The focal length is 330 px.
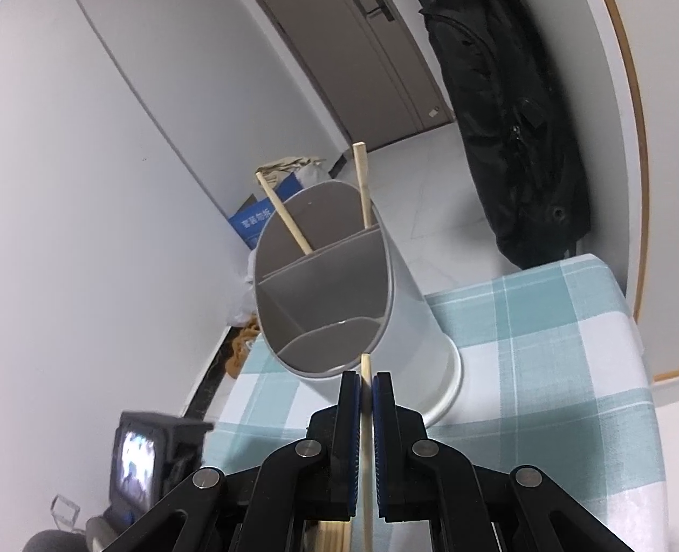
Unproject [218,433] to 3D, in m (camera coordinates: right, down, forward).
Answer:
(-0.152, 0.190, 0.357)

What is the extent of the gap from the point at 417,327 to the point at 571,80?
1.051 feet

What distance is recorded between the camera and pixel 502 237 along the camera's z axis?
45.1 cm

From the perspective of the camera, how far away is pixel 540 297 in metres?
0.265

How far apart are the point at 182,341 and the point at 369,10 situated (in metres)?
2.286

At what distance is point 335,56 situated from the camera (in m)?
2.074

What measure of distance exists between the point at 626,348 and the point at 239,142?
181.4cm

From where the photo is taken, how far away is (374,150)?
8.176 feet

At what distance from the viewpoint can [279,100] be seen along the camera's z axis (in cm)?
200.6

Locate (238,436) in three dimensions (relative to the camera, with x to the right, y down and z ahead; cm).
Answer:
(-12.0, 18.1, 33.8)

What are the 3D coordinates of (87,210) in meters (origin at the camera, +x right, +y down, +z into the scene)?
(-0.891, -0.241, 0.906)

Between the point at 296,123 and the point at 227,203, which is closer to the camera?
the point at 227,203

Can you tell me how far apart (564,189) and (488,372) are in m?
0.265

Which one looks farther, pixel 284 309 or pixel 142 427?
pixel 284 309

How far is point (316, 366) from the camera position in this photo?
0.687 feet

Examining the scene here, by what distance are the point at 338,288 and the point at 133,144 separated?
4.322 feet

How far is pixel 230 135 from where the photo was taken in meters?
1.587

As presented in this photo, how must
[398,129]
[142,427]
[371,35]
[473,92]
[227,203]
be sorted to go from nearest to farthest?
[142,427] < [473,92] < [227,203] < [371,35] < [398,129]

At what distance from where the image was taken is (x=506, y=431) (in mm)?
196

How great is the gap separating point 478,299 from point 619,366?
0.155 m

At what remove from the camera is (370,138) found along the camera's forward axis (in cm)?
247.8

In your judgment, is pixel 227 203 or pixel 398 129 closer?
pixel 227 203

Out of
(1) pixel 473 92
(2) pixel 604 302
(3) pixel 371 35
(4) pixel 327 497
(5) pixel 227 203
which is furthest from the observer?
(3) pixel 371 35
